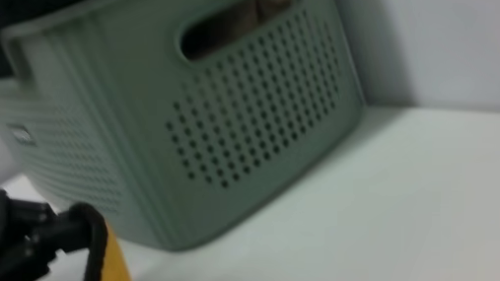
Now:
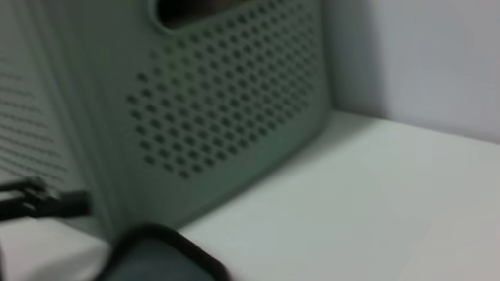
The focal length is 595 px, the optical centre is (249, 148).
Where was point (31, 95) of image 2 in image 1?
[87, 135]
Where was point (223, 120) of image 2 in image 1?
[255, 132]
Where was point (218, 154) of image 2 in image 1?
[253, 162]
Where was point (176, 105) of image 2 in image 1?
[209, 125]
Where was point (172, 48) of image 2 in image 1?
[200, 77]
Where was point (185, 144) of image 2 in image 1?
[222, 157]
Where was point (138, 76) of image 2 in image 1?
[173, 105]
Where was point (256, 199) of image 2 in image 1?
[297, 200]
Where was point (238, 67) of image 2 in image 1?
[263, 83]
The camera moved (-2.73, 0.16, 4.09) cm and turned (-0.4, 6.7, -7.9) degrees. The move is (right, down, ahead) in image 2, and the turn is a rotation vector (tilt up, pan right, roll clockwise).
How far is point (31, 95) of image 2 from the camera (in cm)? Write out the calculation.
In image 1: (87, 135)
Lens distortion: small
Without the rotation = (87, 135) rotated by (0.4, -6.7, 7.9) degrees = (13, 102)
Parallax in x = 13 − 31 = -18 px
Pixels from centre = 13 − 249 = -236 px
Depth = (focal length × move right − pixels from centre × move ahead) / parallax = (595 × (-2.73) − (-236) × 4.09) / (-18) = (-1624.35 − (-965.24)) / (-18) = -659.11 / (-18) = 36.6 cm
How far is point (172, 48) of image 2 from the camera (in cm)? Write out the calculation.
In image 1: (200, 77)
Lens distortion: small
Without the rotation = (200, 77) rotated by (0.4, -6.7, 7.9) degrees = (140, 61)
Parallax in x = 140 − 172 = -32 px
Pixels from centre = 140 − 249 = -109 px
Depth = (focal length × move right − pixels from centre × move ahead) / parallax = (595 × (-2.73) − (-109) × 4.09) / (-32) = (-1624.35 − (-445.81)) / (-32) = -1178.54 / (-32) = 36.8 cm
